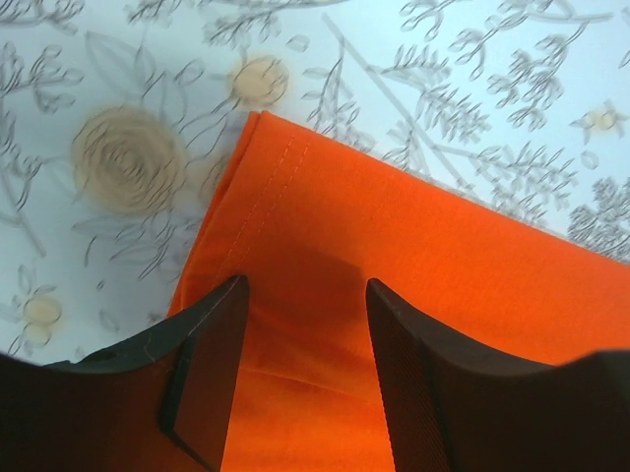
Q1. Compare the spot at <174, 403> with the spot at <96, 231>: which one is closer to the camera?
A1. the spot at <174, 403>

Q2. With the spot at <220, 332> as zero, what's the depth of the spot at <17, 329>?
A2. ~3.7 cm

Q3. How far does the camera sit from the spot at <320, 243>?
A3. ~14.7 cm

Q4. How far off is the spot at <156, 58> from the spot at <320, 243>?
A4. ~8.8 cm

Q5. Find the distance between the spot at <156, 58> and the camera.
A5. ~13.4 cm

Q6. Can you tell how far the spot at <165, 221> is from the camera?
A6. ~14.5 cm

